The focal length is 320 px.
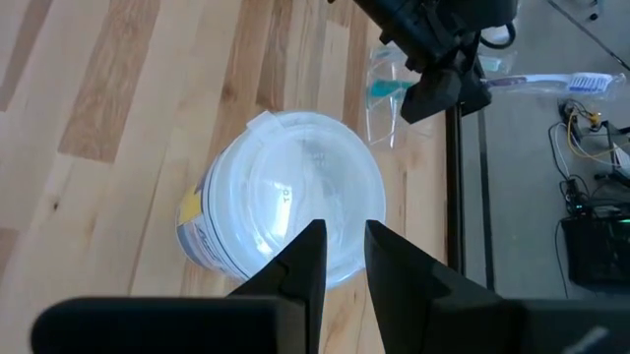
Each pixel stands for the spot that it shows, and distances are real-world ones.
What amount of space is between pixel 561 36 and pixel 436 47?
3877 millimetres

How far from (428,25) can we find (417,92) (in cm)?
6.6

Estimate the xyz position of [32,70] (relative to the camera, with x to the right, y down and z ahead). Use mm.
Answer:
(-265, -101, 298)

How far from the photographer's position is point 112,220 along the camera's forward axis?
305 millimetres

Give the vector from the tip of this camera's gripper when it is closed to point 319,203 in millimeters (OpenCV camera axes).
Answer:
(-8, -5, 70)

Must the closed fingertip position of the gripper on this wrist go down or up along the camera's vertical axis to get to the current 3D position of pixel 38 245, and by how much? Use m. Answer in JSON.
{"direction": "down", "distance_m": 0.040}

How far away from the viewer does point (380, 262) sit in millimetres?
85

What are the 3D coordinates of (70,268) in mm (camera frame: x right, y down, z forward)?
(-218, 81, 282)

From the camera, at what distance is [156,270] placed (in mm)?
315

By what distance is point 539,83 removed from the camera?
12.44 inches

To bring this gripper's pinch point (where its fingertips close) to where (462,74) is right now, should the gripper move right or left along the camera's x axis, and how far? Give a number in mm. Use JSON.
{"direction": "right", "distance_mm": 134}

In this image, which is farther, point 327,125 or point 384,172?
point 384,172

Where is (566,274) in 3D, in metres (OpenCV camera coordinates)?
(1.866, 0.718, 2.351)

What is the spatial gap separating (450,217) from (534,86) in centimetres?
27.2

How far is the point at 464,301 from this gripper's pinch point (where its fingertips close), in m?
0.055

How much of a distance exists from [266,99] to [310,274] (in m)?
0.375

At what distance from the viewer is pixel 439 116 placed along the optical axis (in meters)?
0.589

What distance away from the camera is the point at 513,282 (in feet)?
6.646

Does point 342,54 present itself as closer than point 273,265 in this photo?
No

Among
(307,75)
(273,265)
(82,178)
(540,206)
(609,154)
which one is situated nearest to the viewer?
(273,265)

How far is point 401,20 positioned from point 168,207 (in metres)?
0.297

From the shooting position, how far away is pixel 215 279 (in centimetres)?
34.0

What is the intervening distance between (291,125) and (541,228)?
2749mm

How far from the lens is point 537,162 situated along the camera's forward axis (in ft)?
8.163

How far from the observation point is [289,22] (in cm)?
46.0

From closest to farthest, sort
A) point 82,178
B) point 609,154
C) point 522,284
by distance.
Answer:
point 82,178 → point 522,284 → point 609,154

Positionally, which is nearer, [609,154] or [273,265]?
[273,265]
